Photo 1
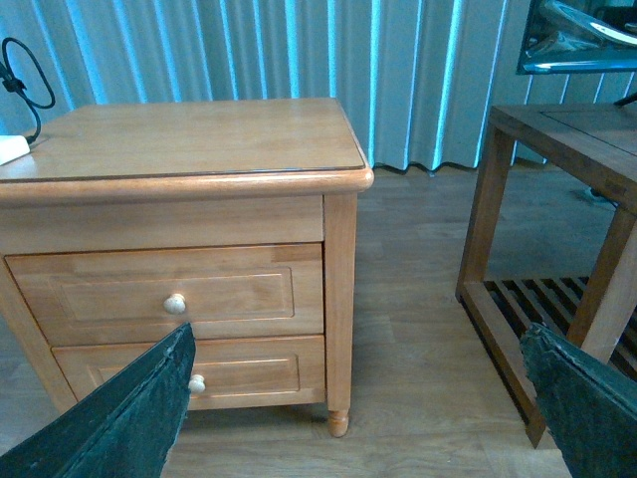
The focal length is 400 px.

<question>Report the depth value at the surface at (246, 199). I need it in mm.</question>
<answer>432 millimetres.</answer>
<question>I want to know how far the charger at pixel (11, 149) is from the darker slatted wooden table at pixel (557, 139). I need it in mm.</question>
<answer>719 millimetres.</answer>
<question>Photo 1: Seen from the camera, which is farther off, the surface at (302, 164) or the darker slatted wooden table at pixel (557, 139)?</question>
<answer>The darker slatted wooden table at pixel (557, 139).</answer>
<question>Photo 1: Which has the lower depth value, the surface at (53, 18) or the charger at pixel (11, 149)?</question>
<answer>The charger at pixel (11, 149).</answer>
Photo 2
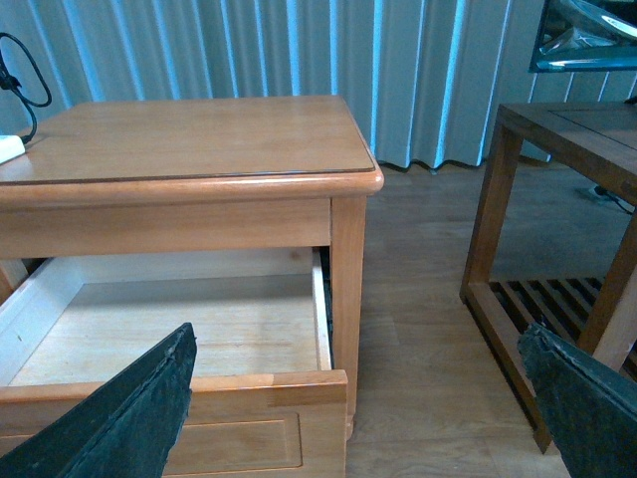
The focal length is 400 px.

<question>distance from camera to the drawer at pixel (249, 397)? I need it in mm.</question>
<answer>297 millimetres.</answer>
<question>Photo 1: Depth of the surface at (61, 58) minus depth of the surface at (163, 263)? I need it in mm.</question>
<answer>908 millimetres.</answer>
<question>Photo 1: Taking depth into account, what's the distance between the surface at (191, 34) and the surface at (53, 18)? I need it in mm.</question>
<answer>447 millimetres.</answer>
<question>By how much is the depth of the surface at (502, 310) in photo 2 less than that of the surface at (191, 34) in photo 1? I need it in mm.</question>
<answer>509 millimetres.</answer>
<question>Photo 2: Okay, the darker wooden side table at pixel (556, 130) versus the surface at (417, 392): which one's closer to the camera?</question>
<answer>The darker wooden side table at pixel (556, 130).</answer>
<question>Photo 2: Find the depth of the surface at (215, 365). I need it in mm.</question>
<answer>443 millimetres.</answer>
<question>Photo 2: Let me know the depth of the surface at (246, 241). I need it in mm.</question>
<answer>440 millimetres.</answer>
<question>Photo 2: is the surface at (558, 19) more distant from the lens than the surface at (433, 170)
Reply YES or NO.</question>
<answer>NO.</answer>
